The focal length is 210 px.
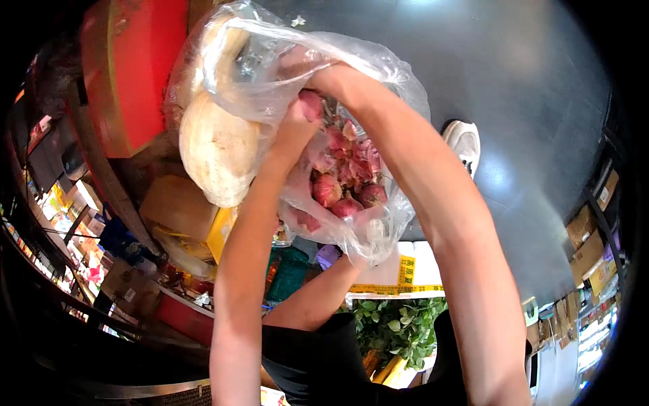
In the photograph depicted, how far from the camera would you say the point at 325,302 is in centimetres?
43.3

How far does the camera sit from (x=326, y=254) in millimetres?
796

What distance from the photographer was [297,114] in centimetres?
33.6

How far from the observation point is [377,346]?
2.119 feet

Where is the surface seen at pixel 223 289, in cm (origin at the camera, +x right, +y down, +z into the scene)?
(-10.6, 9.2, 21.3)

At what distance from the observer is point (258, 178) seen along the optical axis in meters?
0.310

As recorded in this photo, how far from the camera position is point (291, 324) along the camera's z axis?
35.1 cm

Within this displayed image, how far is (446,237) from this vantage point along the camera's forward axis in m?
0.141

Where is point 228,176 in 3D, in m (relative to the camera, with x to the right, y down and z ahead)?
(-0.146, -0.055, 0.327)

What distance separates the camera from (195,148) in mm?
269

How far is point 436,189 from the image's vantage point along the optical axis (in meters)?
0.139

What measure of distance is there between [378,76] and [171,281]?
1.251m

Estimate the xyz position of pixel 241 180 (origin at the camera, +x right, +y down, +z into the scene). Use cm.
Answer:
(-13.4, -5.3, 36.1)
